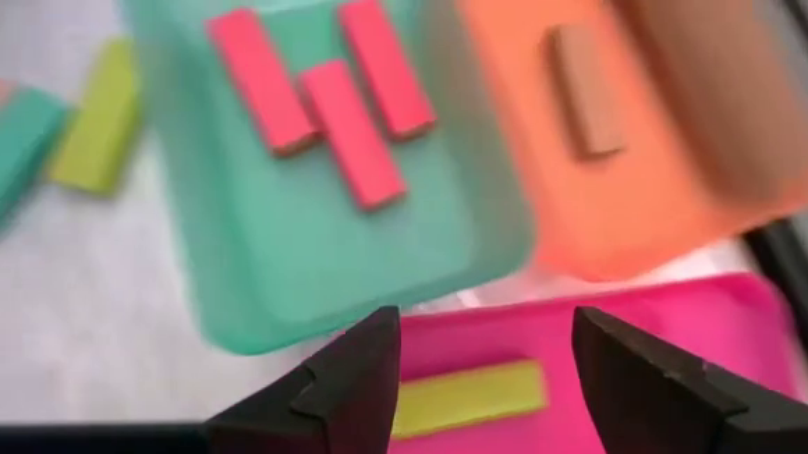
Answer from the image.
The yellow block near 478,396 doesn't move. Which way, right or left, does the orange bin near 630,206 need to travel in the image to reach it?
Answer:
Left
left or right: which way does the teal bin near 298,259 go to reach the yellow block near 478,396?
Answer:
Right
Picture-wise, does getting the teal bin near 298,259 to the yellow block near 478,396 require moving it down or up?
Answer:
Down
